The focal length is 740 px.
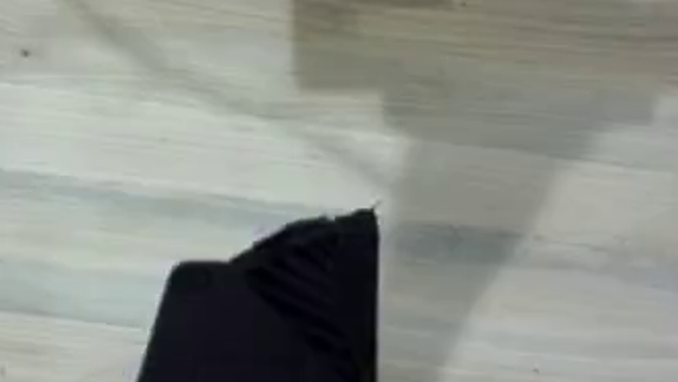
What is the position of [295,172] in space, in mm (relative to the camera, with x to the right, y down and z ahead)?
(-22, -9, 381)

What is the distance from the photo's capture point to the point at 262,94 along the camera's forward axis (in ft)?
1.192

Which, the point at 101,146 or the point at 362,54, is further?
the point at 101,146

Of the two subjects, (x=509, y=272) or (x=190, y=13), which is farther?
(x=509, y=272)

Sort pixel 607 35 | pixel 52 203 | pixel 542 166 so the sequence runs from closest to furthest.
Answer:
pixel 607 35 < pixel 542 166 < pixel 52 203

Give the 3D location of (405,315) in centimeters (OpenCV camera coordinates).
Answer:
(3.8, 7.0, 41.6)

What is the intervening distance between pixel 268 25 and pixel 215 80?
3.8 cm

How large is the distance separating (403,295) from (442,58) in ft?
0.445

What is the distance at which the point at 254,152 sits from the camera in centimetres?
37.7

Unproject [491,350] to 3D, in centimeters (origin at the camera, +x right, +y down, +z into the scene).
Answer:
(8.8, 9.1, 42.4)

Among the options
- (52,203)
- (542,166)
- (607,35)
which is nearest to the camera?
(607,35)

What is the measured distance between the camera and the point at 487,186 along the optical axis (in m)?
0.379

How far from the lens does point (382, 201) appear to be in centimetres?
38.5

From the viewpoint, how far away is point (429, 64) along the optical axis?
351 millimetres

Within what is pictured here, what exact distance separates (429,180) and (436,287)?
6.5 cm

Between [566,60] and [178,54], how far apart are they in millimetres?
184

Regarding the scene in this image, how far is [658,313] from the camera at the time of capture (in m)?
0.407

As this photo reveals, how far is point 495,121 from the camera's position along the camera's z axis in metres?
0.363

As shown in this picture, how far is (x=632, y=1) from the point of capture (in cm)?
33.3

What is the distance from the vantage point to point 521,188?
378 mm

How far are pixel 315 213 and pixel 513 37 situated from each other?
0.440 ft

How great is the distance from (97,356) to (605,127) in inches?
12.19
